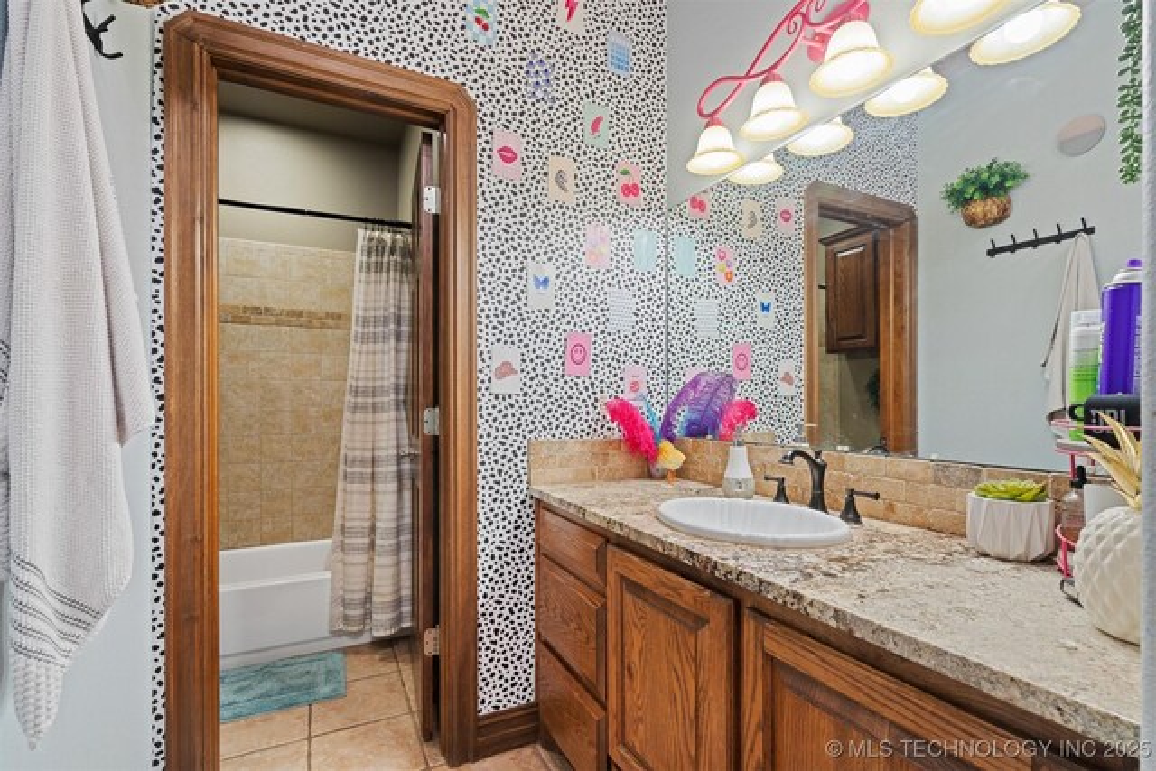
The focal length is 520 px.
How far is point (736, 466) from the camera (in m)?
1.536
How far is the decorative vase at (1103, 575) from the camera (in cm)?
60.6
